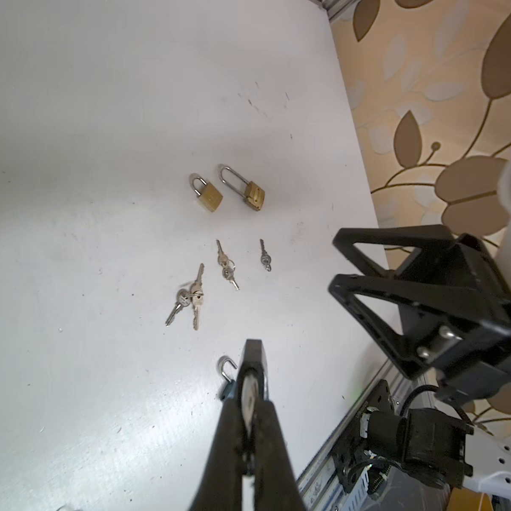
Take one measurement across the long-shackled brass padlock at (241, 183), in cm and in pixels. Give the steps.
True span ≈ 7.3 cm
Edges: (221, 165), (263, 204)
Span in pixels = √((263 - 221)² + (204 - 165)²) = 57 px
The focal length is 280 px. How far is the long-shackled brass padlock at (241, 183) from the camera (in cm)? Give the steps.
Distance from the camera = focal length · true span / span in pixels = 280 · 7.3 / 57 = 35.9 cm
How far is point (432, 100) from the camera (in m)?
0.583
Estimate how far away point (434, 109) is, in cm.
58.5
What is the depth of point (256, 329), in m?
0.369
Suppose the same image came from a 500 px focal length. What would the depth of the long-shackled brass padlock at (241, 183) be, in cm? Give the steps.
Distance from the camera = focal length · true span / span in pixels = 500 · 7.3 / 57 = 64.0 cm
